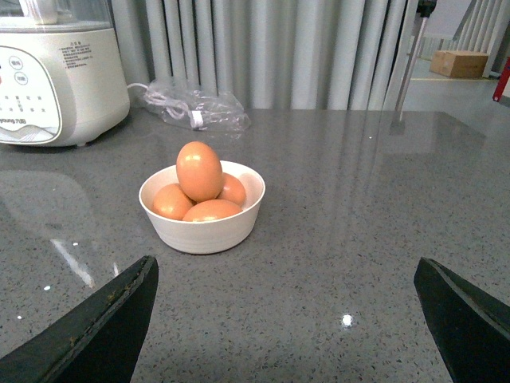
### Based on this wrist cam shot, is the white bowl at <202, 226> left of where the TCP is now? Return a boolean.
True

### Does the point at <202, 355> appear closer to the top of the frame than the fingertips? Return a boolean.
False.

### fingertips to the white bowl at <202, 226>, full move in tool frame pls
5.2 centimetres to the left, then 8.3 centimetres down, then 13.7 centimetres forward.

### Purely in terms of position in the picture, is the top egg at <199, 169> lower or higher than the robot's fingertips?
Higher.

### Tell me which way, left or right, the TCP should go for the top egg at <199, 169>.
Left.

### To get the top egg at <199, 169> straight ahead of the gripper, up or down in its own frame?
Down.

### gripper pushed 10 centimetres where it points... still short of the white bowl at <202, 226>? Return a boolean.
True

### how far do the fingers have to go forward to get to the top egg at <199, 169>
18.4 centimetres.

